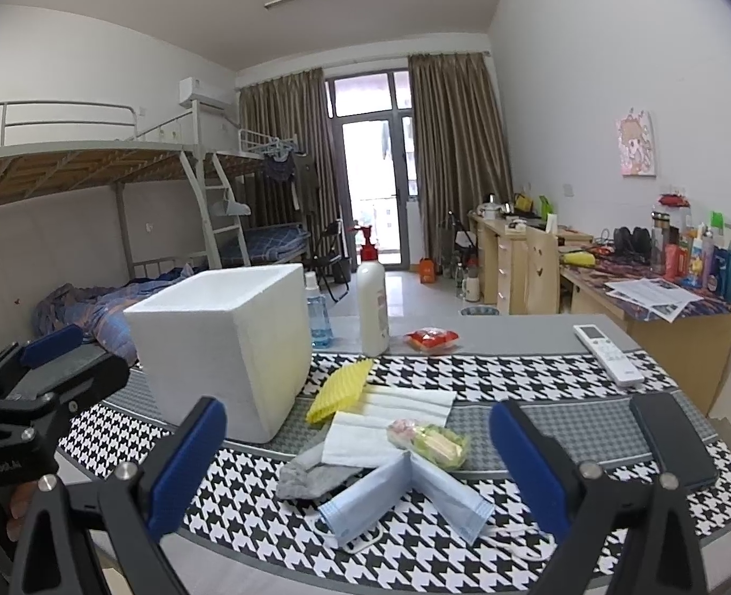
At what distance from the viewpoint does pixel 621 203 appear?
1248 millimetres

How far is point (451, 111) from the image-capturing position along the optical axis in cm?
334.1

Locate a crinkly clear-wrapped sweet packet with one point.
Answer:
(432, 442)

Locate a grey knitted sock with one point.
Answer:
(311, 474)

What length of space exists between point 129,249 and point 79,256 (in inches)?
20.62

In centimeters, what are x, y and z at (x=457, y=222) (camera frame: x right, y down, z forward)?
(94.1, -77.3, 322.3)

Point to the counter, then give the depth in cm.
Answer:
[410, 559], 18.6 cm

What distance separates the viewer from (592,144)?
143.5cm

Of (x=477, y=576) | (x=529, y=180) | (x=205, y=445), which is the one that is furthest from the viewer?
(x=529, y=180)

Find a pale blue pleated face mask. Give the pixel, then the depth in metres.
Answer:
[372, 496], 0.217 metres

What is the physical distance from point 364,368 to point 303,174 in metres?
3.63

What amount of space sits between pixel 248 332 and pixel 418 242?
12.814 feet

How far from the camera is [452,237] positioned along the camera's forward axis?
11.385 ft

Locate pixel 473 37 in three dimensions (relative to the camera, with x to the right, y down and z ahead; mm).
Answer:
(1366, -3270, 2982)

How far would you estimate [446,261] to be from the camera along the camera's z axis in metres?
3.62

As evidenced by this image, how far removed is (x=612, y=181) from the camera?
1.30 metres

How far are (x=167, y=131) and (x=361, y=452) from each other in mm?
3605

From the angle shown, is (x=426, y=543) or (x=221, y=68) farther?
(x=221, y=68)

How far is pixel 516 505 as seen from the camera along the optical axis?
218 mm

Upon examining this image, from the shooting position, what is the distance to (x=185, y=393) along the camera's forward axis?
323 mm
